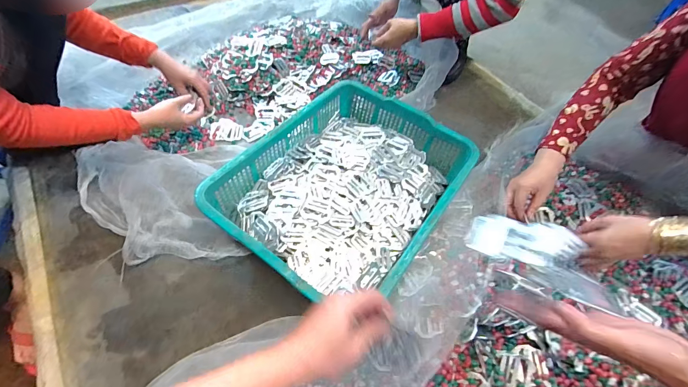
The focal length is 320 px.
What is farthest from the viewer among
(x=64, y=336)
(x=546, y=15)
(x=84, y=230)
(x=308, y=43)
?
(x=546, y=15)

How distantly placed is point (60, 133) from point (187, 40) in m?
0.644

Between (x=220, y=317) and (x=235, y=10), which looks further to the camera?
(x=235, y=10)

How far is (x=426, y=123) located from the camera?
750 mm

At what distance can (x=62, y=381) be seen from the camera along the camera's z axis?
1.627 feet

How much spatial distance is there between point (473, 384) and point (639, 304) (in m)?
0.393

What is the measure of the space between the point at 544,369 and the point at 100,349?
27.98 inches

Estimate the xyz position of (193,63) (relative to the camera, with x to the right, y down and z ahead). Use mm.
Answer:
(-489, -421, 1047)

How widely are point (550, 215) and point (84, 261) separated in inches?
37.73

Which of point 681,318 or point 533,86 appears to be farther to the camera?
point 533,86

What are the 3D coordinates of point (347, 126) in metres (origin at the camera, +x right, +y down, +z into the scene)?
(0.007, -0.166, 0.797)

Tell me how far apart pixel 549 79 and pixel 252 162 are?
1254 millimetres

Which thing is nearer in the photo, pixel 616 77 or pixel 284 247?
pixel 284 247

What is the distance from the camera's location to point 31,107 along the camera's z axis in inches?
21.03

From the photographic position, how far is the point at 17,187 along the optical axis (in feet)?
2.342

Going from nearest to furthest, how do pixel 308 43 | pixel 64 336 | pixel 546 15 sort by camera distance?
pixel 64 336 < pixel 308 43 < pixel 546 15

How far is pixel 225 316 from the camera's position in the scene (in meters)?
0.564

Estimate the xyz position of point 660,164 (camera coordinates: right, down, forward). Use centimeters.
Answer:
(76.6, -7.1, 78.1)

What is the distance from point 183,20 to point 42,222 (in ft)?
2.571

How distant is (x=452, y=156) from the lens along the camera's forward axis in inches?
29.85

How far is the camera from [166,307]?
0.564m

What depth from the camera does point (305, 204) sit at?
0.624 meters

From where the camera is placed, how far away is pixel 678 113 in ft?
2.283
